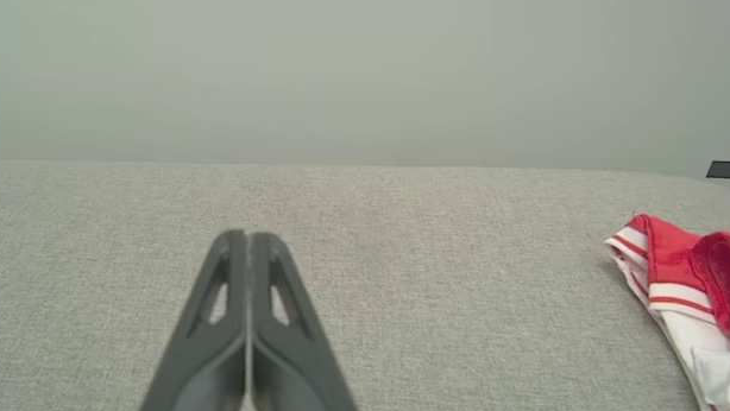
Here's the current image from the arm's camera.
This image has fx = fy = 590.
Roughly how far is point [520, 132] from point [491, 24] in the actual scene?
12.5 centimetres
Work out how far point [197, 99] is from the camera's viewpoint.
66.3 centimetres
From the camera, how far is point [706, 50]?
63.7 centimetres
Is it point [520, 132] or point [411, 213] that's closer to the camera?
Point [411, 213]
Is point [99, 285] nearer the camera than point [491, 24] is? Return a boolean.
True
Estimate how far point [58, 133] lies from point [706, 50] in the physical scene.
71.7 centimetres
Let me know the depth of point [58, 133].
69.2 centimetres
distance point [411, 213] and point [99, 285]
21.8 centimetres
